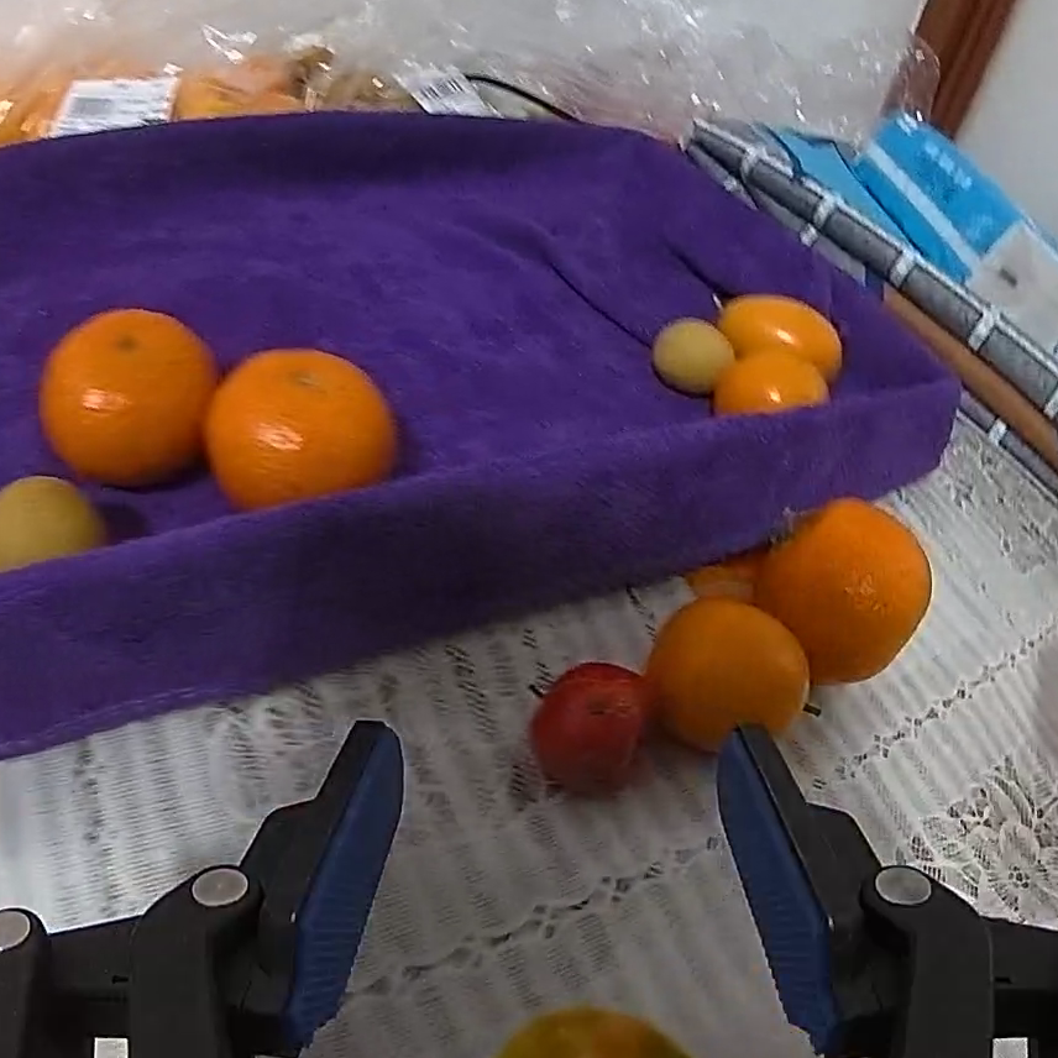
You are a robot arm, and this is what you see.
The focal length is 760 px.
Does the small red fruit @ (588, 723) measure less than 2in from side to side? yes
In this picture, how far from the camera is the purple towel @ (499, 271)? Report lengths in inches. 10.1in
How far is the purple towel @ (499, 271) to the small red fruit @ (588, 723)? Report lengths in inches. 7.1in
